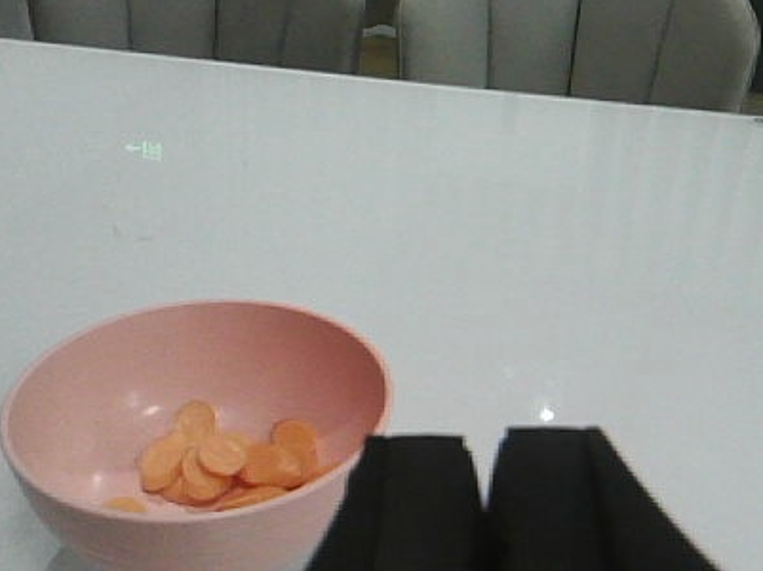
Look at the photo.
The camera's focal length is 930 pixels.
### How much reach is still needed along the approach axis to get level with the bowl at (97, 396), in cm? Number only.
22.2

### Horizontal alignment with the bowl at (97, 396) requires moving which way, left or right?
left

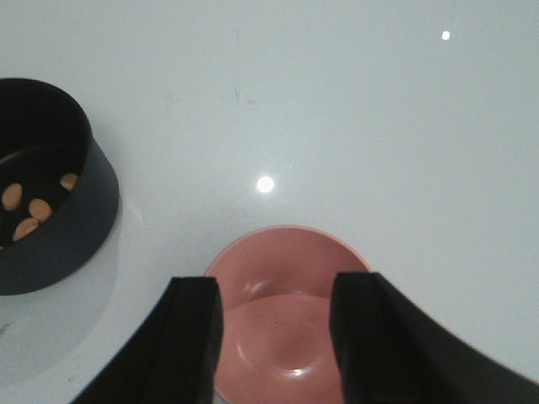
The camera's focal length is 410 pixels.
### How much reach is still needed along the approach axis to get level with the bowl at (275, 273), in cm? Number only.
18.3

